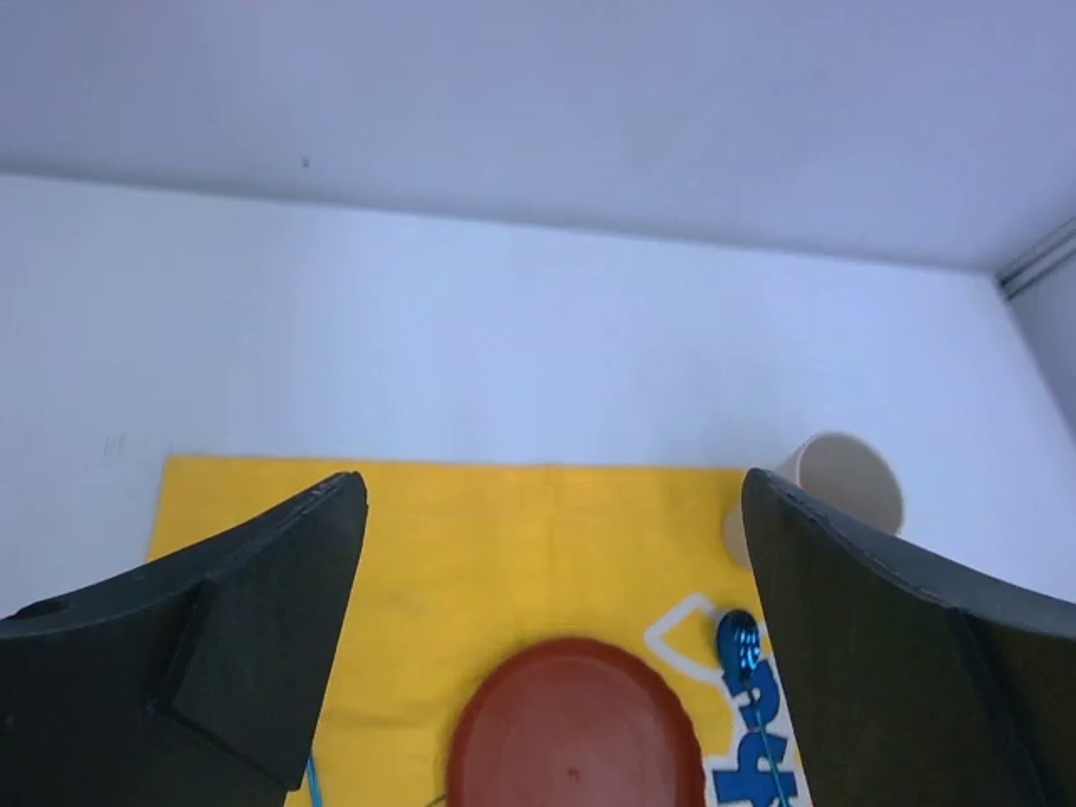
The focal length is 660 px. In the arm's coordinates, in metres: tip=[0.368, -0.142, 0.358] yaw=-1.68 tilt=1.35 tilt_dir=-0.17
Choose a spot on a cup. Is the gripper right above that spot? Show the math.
Cup: pixel (834, 466)
Where the gripper would land: (420, 655)
Gap right in the image ~ 0.289 m
Gap up in the image ~ 0.134 m
Image right, in the arm's axes = (cos(yaw), sin(yaw)) = (cos(-1.68), sin(-1.68)) = (-0.109, -0.994)
Image up, in the arm's axes = (-sin(yaw), cos(yaw)) = (0.994, -0.109)
Move = gap right * image right + gap up * image up = 0.289 * (-0.109, -0.994) + 0.134 * (0.994, -0.109) = (0.102, -0.302) m
New position = tip + move = (0.368, -0.142) + (0.102, -0.302) = (0.470, -0.444) m
Length of the move = sqrt(0.102**2 + (-0.302)**2) = 0.319 m
Lined up (within 0.02 m)? 0.319 >= 0.02, so no
